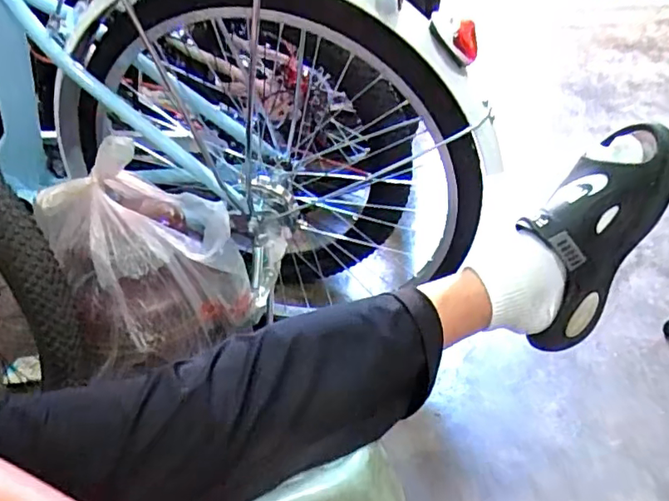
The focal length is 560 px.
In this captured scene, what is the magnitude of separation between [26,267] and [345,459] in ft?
1.249

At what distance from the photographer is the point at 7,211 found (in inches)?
22.89

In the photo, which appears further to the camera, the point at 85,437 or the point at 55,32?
the point at 55,32

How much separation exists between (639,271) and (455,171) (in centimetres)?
53.5

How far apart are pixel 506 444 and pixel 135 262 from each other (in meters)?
0.549

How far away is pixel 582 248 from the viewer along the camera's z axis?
0.603m

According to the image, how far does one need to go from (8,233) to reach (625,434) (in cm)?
80.8

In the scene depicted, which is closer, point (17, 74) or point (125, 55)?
point (125, 55)

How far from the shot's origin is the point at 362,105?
0.830m

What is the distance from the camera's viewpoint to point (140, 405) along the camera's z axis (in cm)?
44.6

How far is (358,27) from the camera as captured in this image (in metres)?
0.624

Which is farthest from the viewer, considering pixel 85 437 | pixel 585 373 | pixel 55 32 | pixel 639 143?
pixel 585 373

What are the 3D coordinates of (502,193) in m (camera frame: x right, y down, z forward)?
(0.217, -0.074, 0.739)

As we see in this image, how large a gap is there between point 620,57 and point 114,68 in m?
1.884

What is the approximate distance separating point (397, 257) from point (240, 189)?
482mm

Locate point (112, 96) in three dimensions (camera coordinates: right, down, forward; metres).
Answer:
(-0.275, -0.190, 0.693)

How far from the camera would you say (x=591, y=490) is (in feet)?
2.342

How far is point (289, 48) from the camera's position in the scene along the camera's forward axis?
1120 mm

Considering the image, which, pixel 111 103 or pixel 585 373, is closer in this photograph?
pixel 111 103

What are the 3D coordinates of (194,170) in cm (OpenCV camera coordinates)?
(-19.0, -10.8, 75.8)

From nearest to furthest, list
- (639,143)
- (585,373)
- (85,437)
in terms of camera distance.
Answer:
(85,437) < (639,143) < (585,373)

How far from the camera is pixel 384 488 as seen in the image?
21.03 inches

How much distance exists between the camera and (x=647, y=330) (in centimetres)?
91.1
